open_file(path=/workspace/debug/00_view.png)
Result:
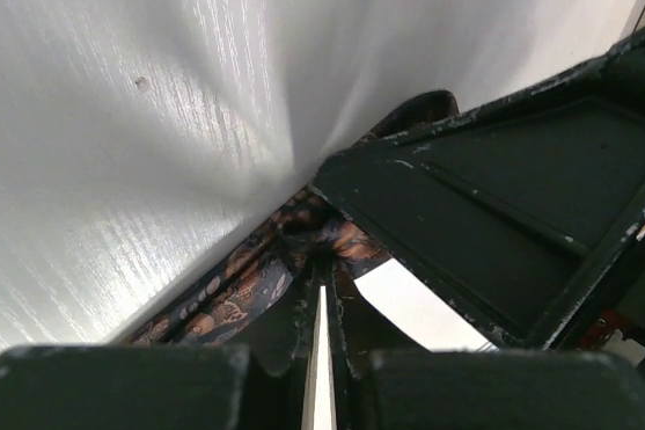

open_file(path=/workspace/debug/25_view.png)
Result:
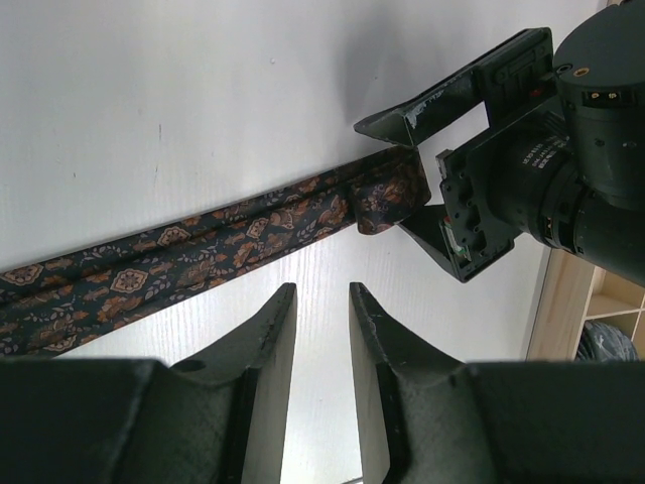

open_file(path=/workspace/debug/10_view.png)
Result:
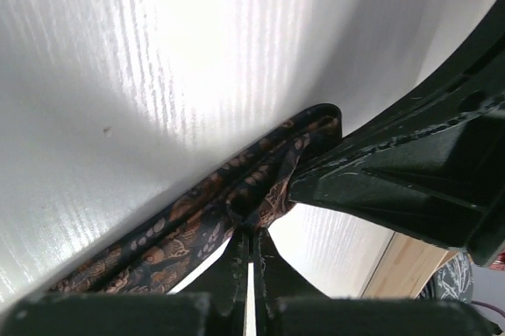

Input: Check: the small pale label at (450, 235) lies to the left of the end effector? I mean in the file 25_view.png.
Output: no
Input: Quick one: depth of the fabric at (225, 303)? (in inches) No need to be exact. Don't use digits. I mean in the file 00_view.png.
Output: six inches
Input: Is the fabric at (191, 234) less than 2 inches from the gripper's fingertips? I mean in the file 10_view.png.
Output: yes
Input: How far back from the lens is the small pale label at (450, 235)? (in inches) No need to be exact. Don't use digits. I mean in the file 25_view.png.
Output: ten inches
